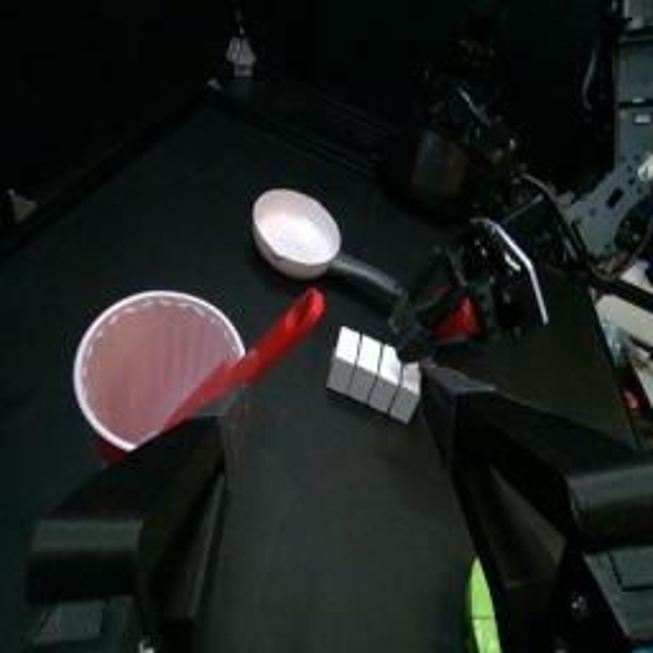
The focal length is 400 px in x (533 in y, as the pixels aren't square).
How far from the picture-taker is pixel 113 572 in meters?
0.068

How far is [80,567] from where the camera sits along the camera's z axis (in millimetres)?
68

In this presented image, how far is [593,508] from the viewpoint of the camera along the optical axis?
72mm

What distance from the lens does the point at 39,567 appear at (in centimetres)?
6.8

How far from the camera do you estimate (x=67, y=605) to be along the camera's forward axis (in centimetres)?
6.8

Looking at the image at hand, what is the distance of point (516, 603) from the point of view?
99mm

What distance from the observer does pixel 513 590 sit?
10.0 cm

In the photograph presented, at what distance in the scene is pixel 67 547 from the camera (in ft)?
0.226

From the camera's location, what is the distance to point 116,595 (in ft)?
0.224
